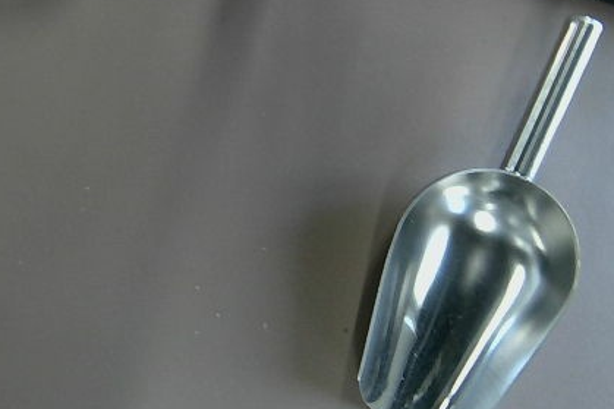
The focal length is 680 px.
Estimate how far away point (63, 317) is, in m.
0.37
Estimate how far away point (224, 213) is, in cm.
38.7
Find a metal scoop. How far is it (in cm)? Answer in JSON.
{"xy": [479, 267], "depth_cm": 37.0}
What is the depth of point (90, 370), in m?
0.37
